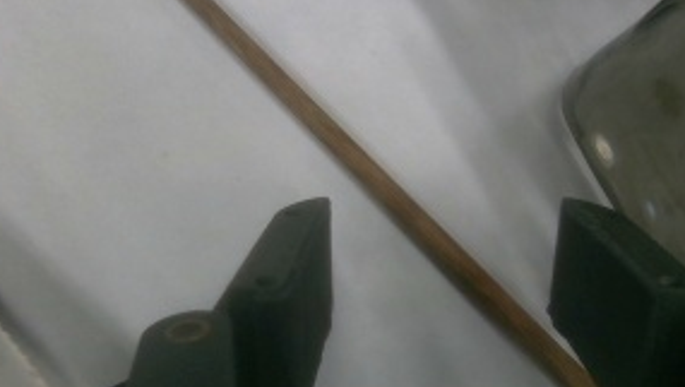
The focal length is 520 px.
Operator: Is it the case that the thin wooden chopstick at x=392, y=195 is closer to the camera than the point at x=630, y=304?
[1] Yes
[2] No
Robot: 2
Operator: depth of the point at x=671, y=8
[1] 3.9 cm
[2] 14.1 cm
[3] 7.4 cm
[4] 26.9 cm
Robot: 3
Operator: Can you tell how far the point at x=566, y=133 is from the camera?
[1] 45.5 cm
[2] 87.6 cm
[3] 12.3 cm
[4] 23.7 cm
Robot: 3
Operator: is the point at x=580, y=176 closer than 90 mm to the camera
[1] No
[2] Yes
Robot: 1
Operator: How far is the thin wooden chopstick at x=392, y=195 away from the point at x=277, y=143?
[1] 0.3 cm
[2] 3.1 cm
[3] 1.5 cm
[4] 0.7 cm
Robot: 2
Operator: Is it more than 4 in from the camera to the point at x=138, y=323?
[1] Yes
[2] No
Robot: 1
